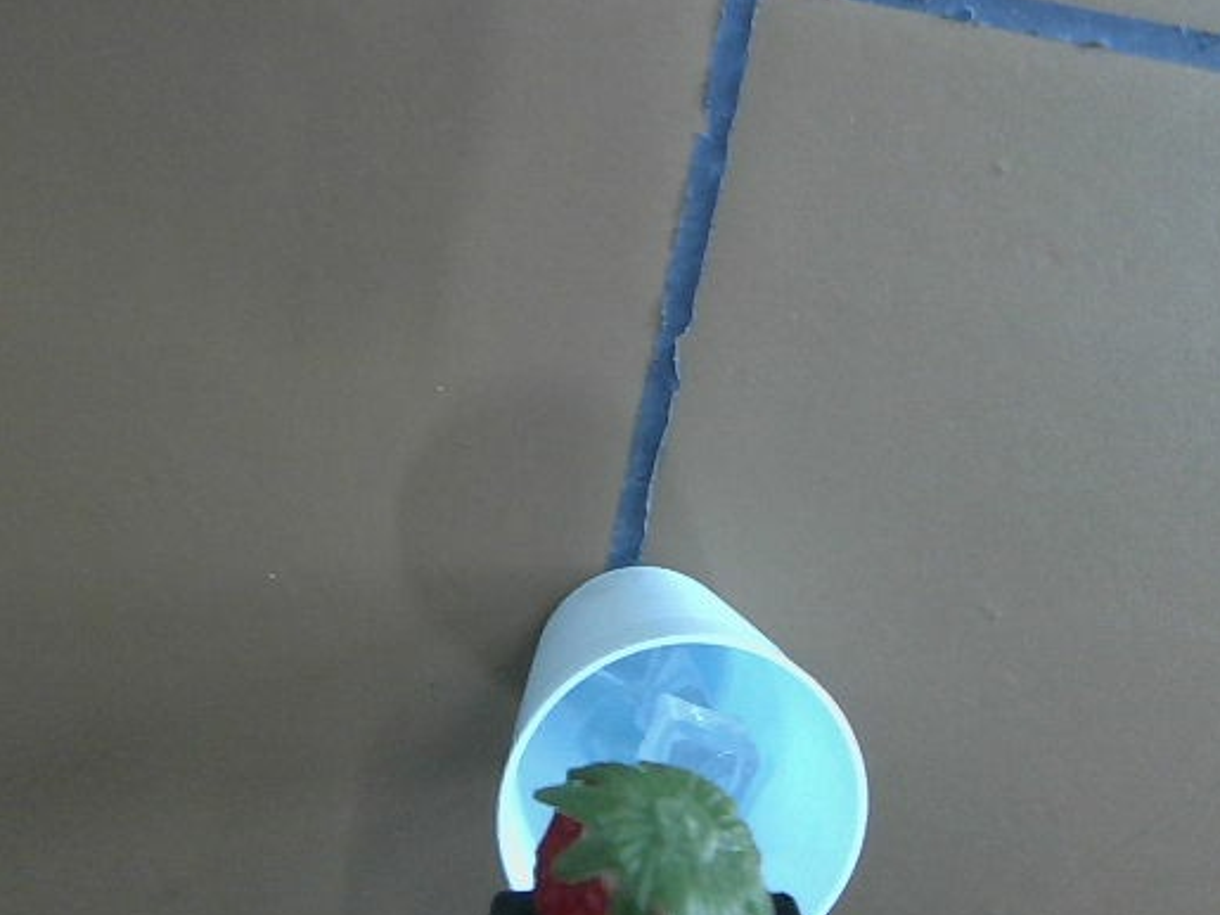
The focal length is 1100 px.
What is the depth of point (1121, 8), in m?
0.299
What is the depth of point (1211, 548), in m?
0.318
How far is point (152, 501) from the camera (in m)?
0.303
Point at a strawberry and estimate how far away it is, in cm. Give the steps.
Location: (647, 847)
Edge pixels: (541, 846), (754, 846)
Span in the image = 754 − 541 = 213 px
Actual span ≈ 3.1 cm
Distance = focal length × actual span / span in the image = 1100 × 3.1 / 213 = 16.0 cm
